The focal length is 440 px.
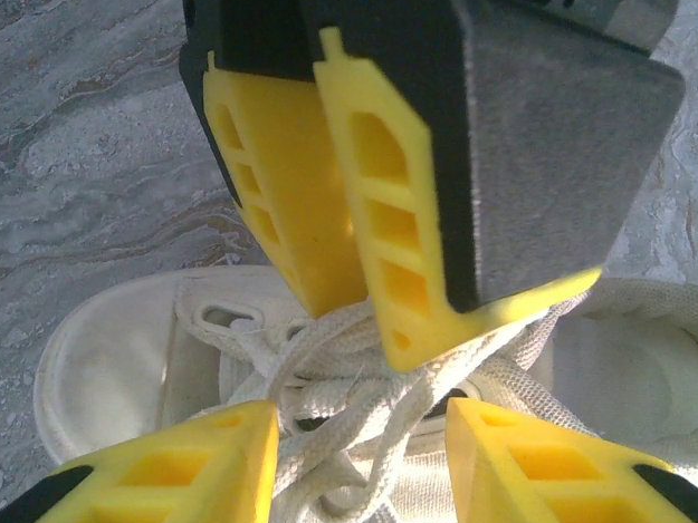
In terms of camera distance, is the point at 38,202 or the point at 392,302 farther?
the point at 38,202

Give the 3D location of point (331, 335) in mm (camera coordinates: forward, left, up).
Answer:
(107, 4, -18)

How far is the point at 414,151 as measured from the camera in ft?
0.169

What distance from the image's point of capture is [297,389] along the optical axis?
123 mm

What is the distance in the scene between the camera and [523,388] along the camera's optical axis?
10.4 centimetres

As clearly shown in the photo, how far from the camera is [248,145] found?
0.287ft

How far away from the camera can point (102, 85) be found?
25.7 centimetres

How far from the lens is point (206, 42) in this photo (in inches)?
3.29

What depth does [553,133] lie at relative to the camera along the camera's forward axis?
51 millimetres

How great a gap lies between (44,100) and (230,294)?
0.200 meters

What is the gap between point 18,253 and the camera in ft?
0.694

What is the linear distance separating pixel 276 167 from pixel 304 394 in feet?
0.211

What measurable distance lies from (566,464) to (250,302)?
102 millimetres

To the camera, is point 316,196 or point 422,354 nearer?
point 422,354

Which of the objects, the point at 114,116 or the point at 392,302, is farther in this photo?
the point at 114,116

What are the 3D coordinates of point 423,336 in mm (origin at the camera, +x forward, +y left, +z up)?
(72, -12, -12)

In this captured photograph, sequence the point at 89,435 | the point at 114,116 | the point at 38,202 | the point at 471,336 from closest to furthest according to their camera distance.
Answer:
the point at 471,336 < the point at 89,435 < the point at 38,202 < the point at 114,116

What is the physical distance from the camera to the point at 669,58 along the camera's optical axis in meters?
0.268

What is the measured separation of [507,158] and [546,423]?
0.171ft

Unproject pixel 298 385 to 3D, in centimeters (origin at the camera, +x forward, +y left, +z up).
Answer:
(12.3, 1.4, -3.5)

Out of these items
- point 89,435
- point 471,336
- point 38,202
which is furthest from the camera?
point 38,202

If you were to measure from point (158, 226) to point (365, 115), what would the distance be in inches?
7.32

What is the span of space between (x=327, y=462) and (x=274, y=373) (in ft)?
0.092
